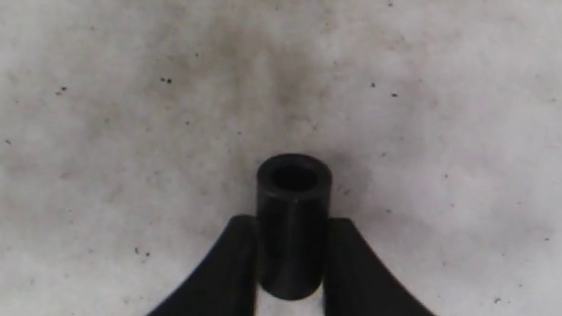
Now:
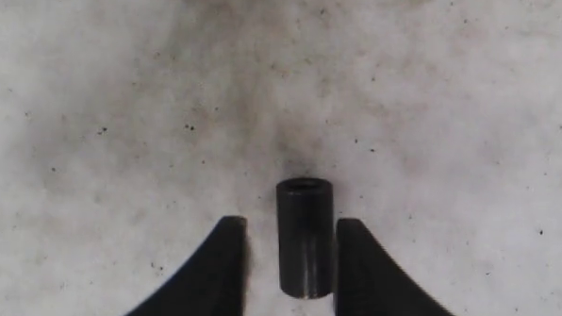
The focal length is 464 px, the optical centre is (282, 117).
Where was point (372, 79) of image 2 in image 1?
[389, 5]
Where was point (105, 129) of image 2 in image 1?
[64, 88]
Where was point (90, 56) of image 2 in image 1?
out of view
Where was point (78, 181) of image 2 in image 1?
[39, 154]
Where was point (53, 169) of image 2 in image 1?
[7, 141]
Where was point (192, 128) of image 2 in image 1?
[170, 82]
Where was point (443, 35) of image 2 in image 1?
out of view
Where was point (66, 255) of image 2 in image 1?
[33, 244]
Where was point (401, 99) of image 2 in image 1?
[428, 27]
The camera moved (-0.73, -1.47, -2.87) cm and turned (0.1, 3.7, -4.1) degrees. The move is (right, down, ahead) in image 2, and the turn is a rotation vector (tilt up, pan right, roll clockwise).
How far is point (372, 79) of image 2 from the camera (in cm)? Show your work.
In image 1: (389, 5)
Lens distortion: small
Without the rotation = (389, 5) rotated by (-0.1, -3.7, 4.1) degrees = (365, 14)
Parallax in y = 14 - 79 = -65 px
Pixels from centre = 14 - 117 = -103 px
Depth = (focal length * move down - pixels from centre * move ahead) / parallax = (464 * (-1.47) - (-103) * (-2.87)) / (-65) = (-682.08 - 295.61) / (-65) = -977.69 / (-65) = 15.0 cm
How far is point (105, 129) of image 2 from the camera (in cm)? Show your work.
In image 1: (64, 88)
Lens distortion: small
Without the rotation = (64, 88) rotated by (-0.1, -3.7, 4.1) degrees = (29, 71)
Parallax in x = 29 - 105 = -76 px
Pixels from centre = 29 - 282 = -253 px
Depth = (focal length * move right - pixels from centre * move ahead) / parallax = (464 * (-0.73) - (-253) * (-2.87)) / (-76) = (-338.72 - 726.11) / (-76) = -1064.83 / (-76) = 14.0 cm
